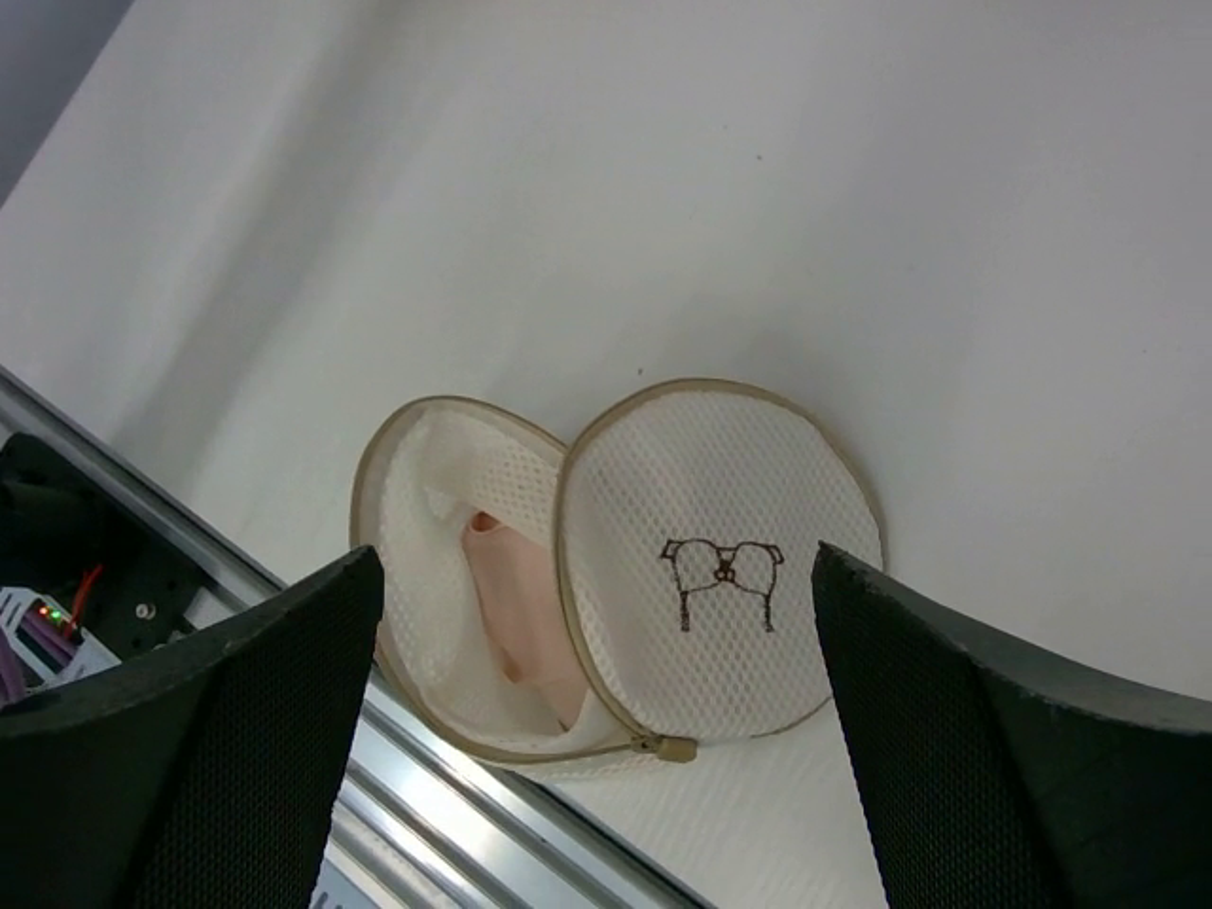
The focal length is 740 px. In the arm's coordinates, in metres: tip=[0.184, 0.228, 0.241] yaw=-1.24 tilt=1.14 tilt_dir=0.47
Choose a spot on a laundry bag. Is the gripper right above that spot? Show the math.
Laundry bag: at (718, 569)
Spot straight below the gripper: (717, 607)
Error right in the picture ≈ 0.000 m
Error up in the picture ≈ 0.016 m
Picture right, in the arm's axes = (cos(yaw), sin(yaw)) = (cos(-1.24), sin(-1.24)) = (0.325, -0.946)
Picture up, in the arm's axes = (-sin(yaw), cos(yaw)) = (0.946, 0.325)
Move = error right * picture right + error up * picture up = 0.000 * (0.325, -0.946) + 0.016 * (0.946, 0.325) = (0.015, 0.005) m
New position = tip + move = (0.184, 0.228) + (0.015, 0.005) = (0.199, 0.233) m
Distance to move = sqrt(0.015^2 + 0.005^2) = 0.016 m
Lined up (within 0.02 m)? 0.016 < 0.02, so yes
